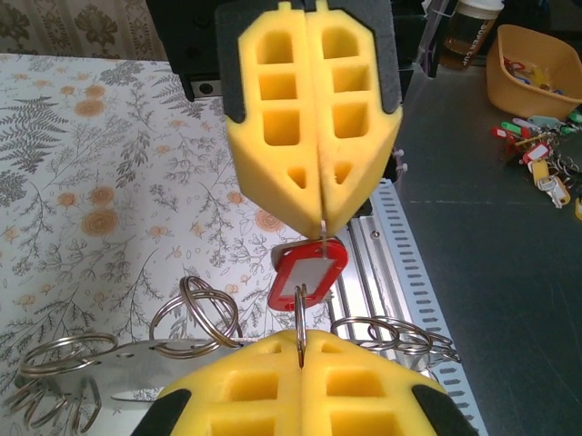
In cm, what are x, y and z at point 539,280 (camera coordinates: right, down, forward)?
(31.5, 7.9, 44.9)

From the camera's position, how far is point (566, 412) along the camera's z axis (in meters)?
0.357

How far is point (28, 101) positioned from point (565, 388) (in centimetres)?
77.8

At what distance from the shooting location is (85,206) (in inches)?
16.72

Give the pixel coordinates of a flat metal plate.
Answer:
(135, 354)

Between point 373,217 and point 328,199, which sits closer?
point 328,199

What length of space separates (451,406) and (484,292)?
1.403 feet

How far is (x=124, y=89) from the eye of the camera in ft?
1.842

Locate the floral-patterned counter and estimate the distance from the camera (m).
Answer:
(82, 181), 0.446 m

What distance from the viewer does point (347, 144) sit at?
0.317ft

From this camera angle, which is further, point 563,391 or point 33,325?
point 563,391

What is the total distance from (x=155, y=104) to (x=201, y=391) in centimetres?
56.7

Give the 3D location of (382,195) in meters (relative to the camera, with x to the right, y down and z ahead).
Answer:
(0.125, -0.032, 0.500)

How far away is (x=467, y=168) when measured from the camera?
0.558 meters

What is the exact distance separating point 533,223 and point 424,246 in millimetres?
184

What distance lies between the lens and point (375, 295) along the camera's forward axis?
0.408m

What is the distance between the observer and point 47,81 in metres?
0.550

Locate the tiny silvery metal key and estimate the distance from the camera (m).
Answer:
(322,243), 0.105 m

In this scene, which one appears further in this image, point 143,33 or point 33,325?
point 143,33

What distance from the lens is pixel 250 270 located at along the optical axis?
405 mm
